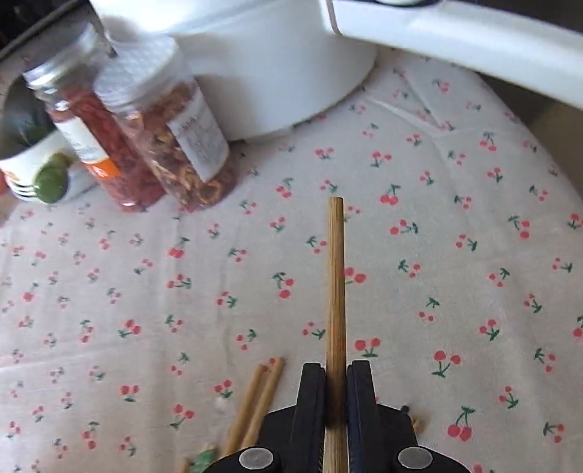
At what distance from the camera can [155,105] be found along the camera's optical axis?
244 mm

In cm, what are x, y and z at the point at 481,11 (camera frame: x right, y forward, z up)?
(10.8, 20.6, 13.6)

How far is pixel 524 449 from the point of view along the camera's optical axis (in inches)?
6.47

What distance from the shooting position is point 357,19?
24.8 cm

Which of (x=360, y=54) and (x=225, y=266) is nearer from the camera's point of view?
(x=225, y=266)

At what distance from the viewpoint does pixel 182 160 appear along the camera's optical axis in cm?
27.9

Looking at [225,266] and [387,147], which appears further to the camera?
[387,147]

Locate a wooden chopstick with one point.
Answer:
(336, 287)

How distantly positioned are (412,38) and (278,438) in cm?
23.4

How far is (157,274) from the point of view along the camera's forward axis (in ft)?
0.961

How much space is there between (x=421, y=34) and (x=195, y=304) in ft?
0.727

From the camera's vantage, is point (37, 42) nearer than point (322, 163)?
No

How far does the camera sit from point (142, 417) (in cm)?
23.2

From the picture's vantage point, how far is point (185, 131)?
26.2 cm

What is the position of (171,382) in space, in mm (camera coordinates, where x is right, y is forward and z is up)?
(-75, 241, -88)

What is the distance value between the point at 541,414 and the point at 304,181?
0.725ft

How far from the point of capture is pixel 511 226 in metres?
0.241

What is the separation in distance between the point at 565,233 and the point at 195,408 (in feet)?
0.826
